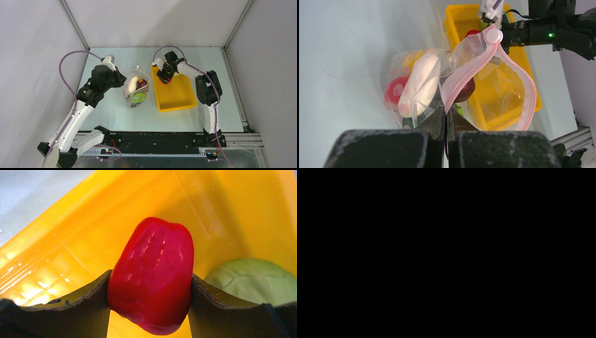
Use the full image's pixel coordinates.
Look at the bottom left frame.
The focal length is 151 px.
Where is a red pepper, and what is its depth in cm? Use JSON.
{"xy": [154, 271], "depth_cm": 10.5}
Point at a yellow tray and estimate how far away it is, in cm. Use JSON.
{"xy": [70, 250], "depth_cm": 16.4}
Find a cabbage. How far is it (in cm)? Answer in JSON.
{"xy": [252, 278], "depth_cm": 12.1}
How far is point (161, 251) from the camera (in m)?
0.107
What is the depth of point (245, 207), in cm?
14.1
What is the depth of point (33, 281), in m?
0.173
